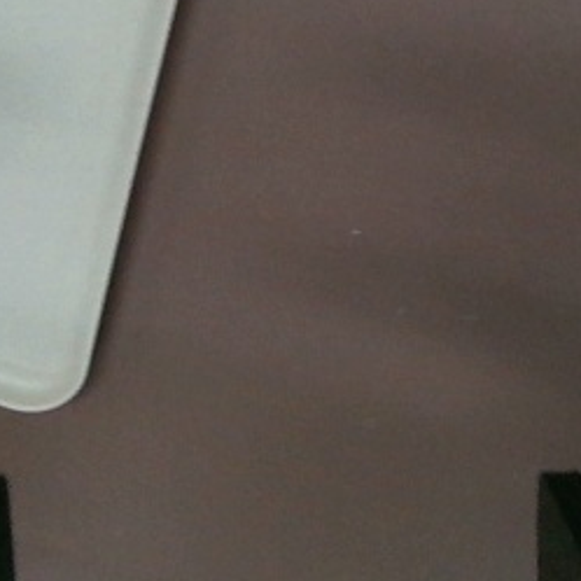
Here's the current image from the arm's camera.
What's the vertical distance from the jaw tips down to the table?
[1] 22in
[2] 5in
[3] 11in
[3] 11in
